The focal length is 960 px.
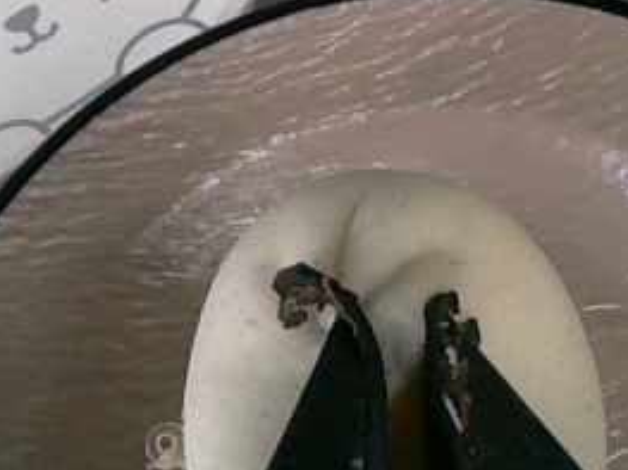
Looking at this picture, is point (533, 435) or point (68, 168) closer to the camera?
point (533, 435)

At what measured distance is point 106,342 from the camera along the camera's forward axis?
0.209 metres

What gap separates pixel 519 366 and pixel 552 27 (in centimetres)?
13.1

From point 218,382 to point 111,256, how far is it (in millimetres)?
111

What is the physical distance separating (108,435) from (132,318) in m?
0.025

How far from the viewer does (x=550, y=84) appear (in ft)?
0.704

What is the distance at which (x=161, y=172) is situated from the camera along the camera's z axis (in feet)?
0.709

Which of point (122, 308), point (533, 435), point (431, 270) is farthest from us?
point (122, 308)

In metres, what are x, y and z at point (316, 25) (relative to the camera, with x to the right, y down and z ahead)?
(0.001, -0.049, 0.220)

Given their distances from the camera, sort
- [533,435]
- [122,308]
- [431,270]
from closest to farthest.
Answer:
[533,435] < [431,270] < [122,308]

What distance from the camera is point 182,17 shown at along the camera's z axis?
29.2 centimetres

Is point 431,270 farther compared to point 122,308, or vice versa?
point 122,308

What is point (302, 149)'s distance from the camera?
22.0 centimetres

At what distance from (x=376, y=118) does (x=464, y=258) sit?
11.8cm

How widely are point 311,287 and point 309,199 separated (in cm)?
1.4

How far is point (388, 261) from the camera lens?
0.104 meters

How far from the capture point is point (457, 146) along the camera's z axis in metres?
0.219

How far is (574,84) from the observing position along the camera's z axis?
0.213 metres

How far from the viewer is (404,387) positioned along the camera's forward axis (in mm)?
87

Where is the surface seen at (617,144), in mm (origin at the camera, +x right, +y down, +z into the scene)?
(67, -20, 211)

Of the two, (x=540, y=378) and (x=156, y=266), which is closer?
(x=540, y=378)

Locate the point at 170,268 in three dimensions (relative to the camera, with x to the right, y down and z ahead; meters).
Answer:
(-0.032, 0.007, 0.215)

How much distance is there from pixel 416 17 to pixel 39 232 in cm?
9.8
